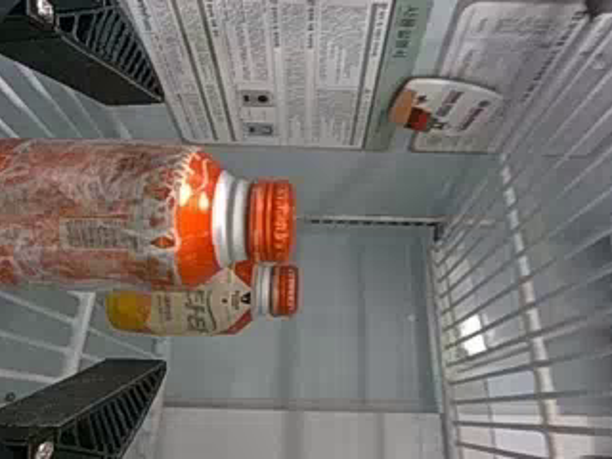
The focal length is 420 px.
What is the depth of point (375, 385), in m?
0.42
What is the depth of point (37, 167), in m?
0.16
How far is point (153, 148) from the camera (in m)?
0.17
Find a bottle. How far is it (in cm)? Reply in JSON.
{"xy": [251, 291], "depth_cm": 28.0}
